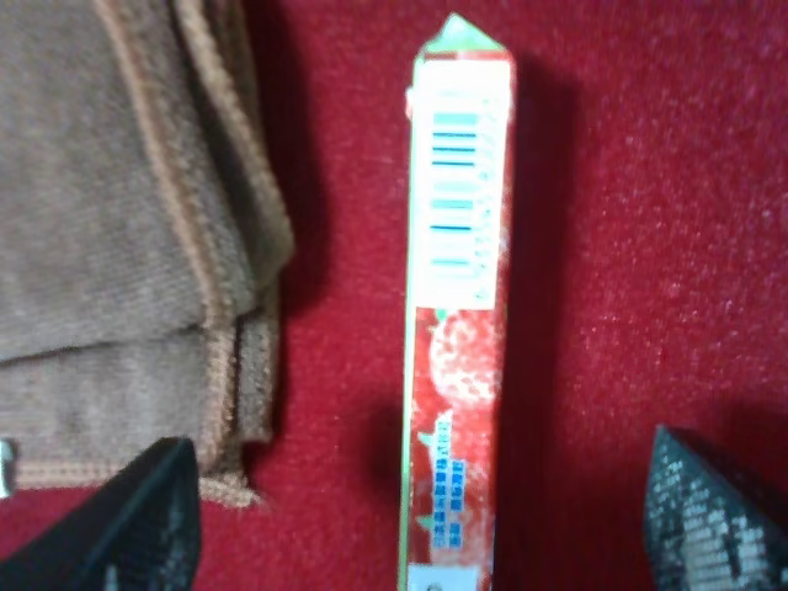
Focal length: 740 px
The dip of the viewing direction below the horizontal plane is 75°.
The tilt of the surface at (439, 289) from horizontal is 4°.
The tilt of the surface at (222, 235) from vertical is 44°.
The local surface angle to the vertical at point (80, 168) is 85°.
